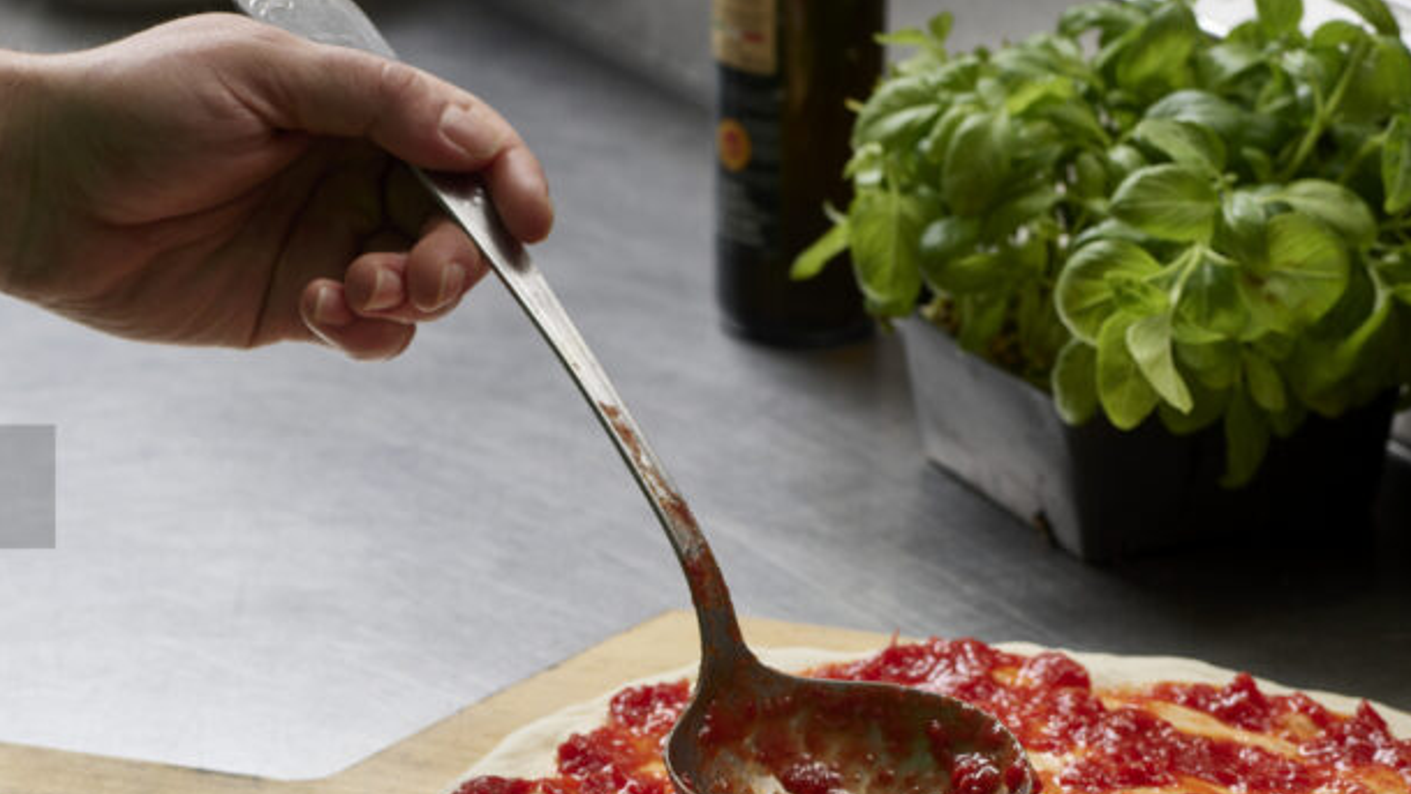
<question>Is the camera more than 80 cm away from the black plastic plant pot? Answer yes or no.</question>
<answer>yes</answer>
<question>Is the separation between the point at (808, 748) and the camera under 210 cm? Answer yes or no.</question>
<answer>yes</answer>
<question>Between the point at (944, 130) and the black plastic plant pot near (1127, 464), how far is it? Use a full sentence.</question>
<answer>The point at (944, 130) lies at a distance from the black plastic plant pot near (1127, 464) of about 13 cm.</answer>
